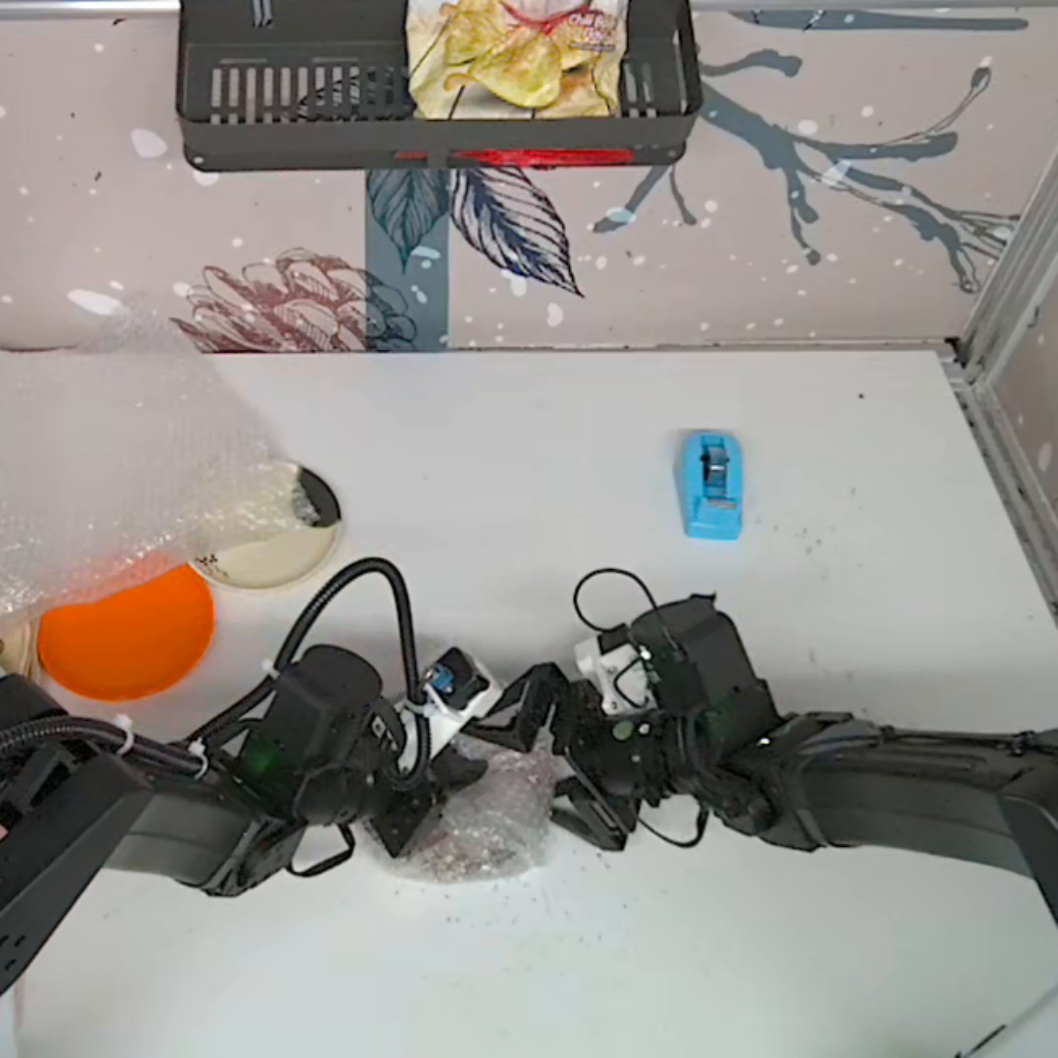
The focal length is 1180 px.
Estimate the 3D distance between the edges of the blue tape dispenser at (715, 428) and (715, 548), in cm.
11.2
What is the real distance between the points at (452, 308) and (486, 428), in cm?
14.6
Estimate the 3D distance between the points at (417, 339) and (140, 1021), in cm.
71.1
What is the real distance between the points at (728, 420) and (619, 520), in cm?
17.6
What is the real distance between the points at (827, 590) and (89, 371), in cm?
74.2
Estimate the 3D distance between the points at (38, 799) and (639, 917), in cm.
50.9
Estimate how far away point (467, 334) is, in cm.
125.0
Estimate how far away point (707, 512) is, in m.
1.065
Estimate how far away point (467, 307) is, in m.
1.234
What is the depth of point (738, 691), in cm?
74.5
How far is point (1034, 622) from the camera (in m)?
1.035
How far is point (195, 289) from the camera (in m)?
1.216
